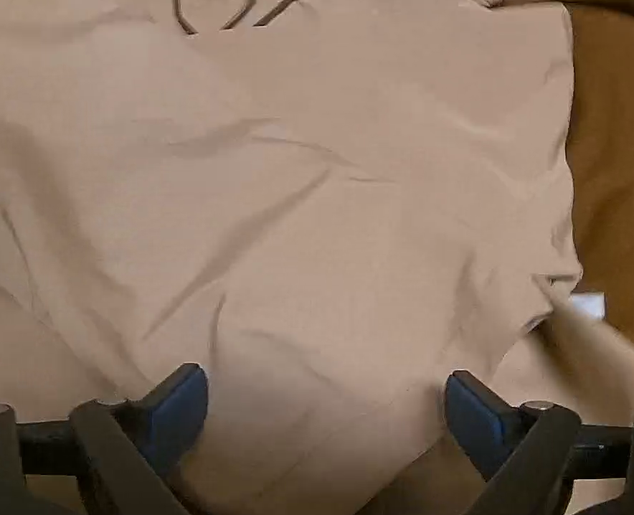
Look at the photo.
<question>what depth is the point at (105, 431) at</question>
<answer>8.3 cm</answer>
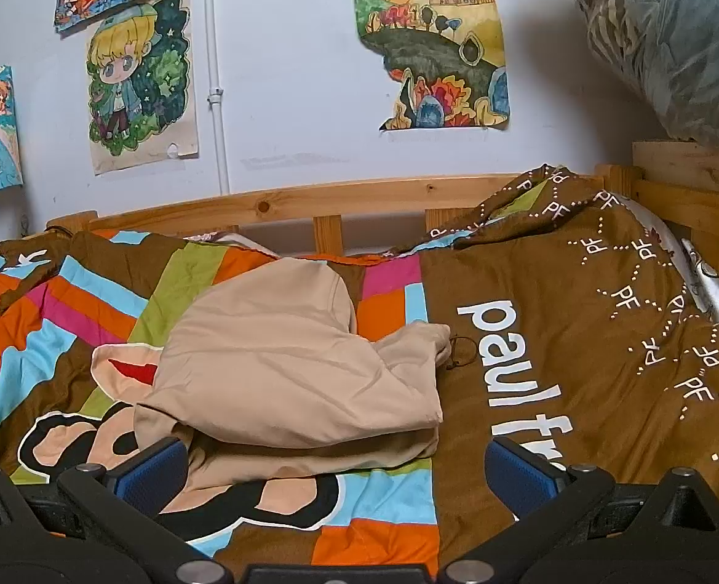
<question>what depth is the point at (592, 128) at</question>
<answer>76.0 cm</answer>
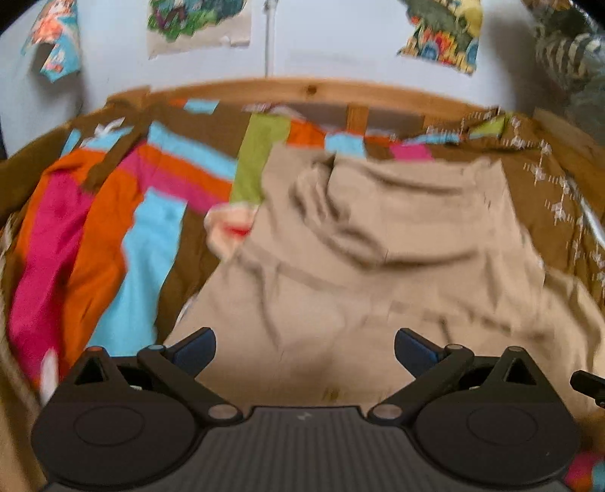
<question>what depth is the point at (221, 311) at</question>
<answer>29.3 cm</answer>
